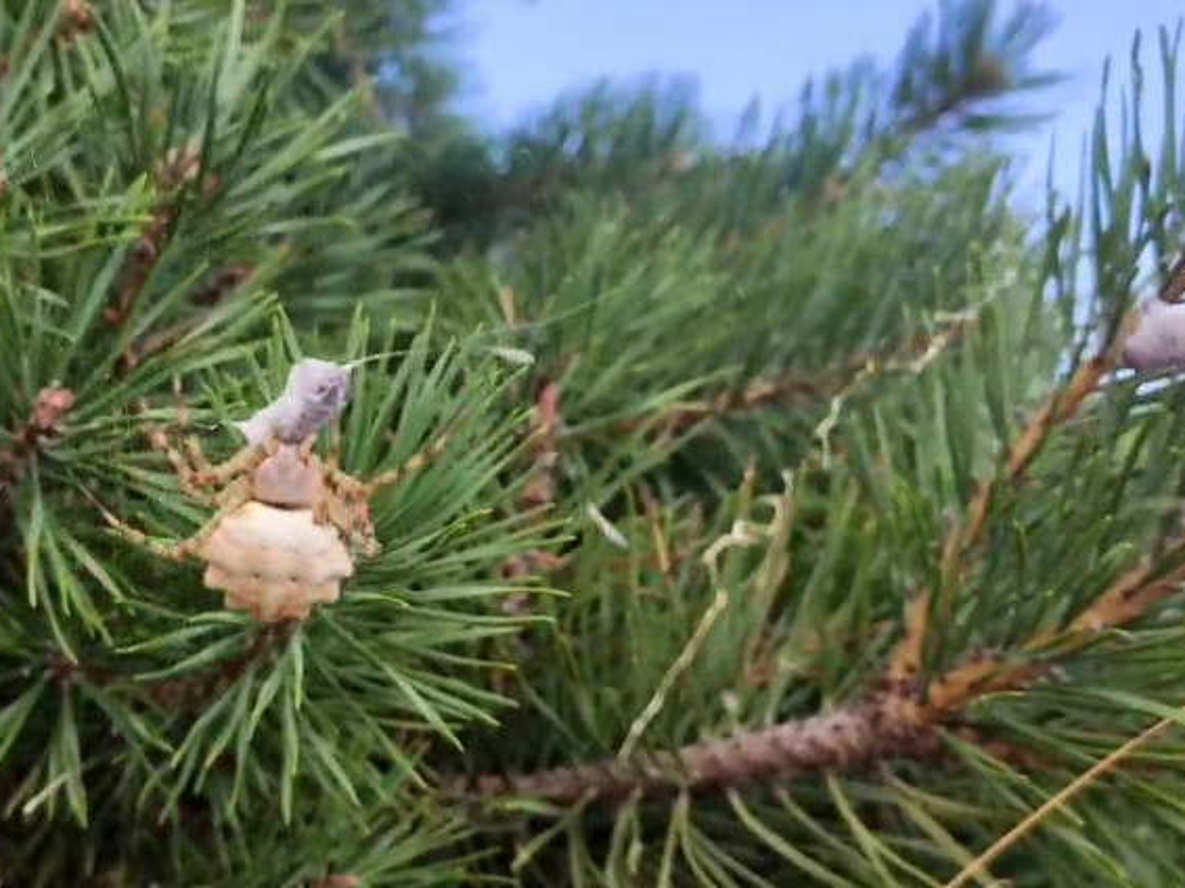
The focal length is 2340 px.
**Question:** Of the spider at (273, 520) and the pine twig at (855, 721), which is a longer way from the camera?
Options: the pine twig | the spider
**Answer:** the pine twig

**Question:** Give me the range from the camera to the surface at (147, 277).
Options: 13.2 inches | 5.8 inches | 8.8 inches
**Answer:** 8.8 inches

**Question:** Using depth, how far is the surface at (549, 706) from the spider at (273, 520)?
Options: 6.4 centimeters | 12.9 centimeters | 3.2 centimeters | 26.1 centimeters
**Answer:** 6.4 centimeters

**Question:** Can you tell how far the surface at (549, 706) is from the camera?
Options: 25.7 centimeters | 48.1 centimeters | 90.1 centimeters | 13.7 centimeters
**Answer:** 25.7 centimeters

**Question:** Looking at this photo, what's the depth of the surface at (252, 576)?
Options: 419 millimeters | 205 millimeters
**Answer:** 205 millimeters

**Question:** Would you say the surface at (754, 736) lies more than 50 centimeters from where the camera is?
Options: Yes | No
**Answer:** No

